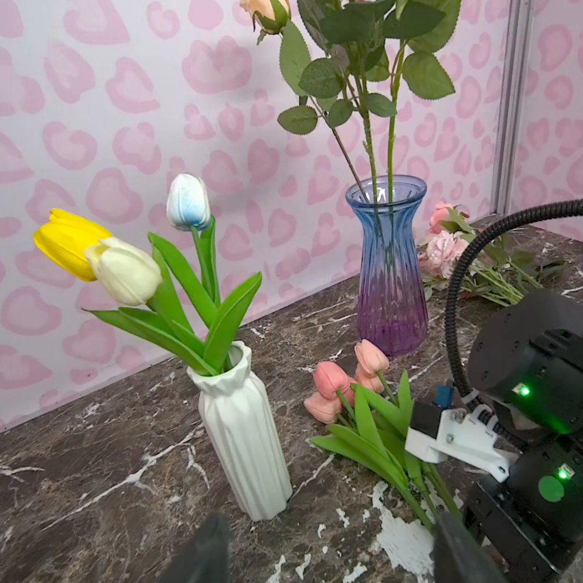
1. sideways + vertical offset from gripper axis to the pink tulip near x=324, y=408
left by 6 mm, down by 225 mm
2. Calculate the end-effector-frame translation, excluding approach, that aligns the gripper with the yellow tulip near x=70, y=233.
left by 157 mm, up by 22 mm
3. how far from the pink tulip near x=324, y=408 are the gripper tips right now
386 mm
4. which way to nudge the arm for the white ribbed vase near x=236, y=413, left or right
left
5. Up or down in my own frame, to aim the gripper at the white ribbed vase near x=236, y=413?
down
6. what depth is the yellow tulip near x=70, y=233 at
235 mm
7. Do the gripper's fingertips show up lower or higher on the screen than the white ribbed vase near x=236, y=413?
lower
